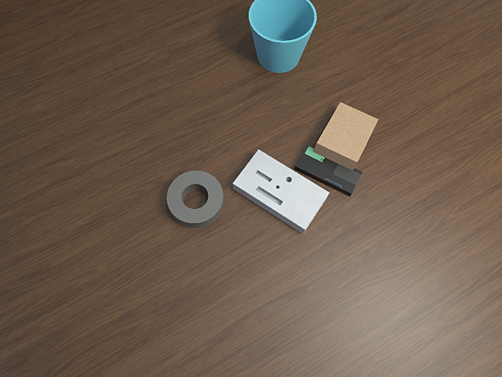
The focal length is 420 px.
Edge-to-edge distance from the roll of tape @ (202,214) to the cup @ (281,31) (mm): 178
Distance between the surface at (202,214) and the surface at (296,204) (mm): 111
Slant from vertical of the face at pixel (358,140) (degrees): 82
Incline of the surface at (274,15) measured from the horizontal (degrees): 80
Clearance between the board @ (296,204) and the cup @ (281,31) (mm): 127
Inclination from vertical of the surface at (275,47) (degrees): 10
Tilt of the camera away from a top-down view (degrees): 22
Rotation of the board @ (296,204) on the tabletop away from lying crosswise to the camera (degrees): 34
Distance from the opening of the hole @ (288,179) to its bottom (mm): 11
